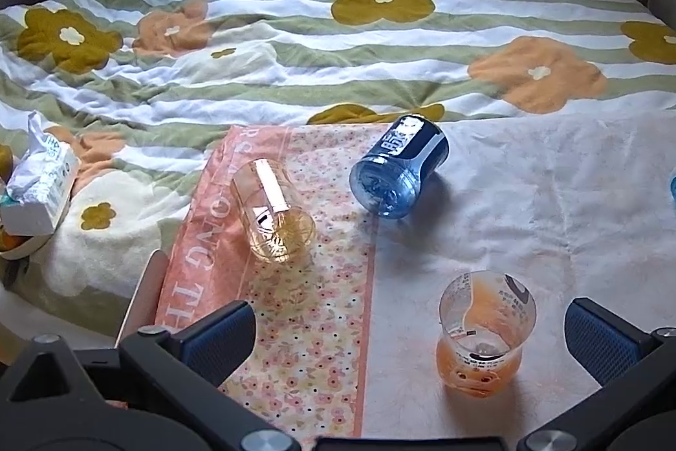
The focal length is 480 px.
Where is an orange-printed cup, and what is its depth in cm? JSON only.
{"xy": [484, 343], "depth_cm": 27.0}
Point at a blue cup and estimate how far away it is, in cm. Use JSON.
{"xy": [400, 165], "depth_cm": 41.1}
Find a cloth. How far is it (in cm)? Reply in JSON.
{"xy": [549, 210], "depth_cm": 44.5}
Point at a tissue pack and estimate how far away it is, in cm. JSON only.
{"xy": [40, 182], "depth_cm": 61.1}
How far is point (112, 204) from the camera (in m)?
0.70
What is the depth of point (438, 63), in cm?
97.8
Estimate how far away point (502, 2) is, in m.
1.16
